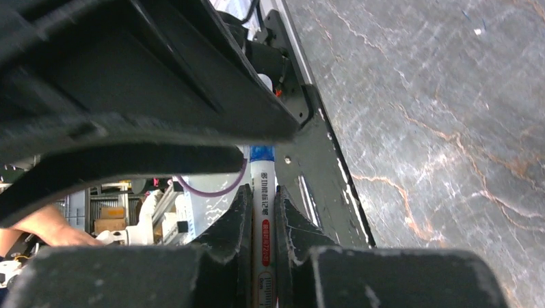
Which lies at the greater depth: pixel [32, 14] or pixel [302, 161]? Answer: I'd go with pixel [302, 161].
closest to cam between pixel [187, 192] and pixel [212, 286]? Answer: Pixel [212, 286] is closest.
Pixel [302, 161] from pixel [507, 251], distance? Give it in centimeters. Answer: Looks like 22.5 cm.
Depth-wise, pixel [70, 112] or pixel [507, 251]: which comes first? Answer: Going with pixel [70, 112].
At what distance from the camera does pixel [382, 297] appear? Give it in centimeters. Answer: I'd estimate 3.1 cm.
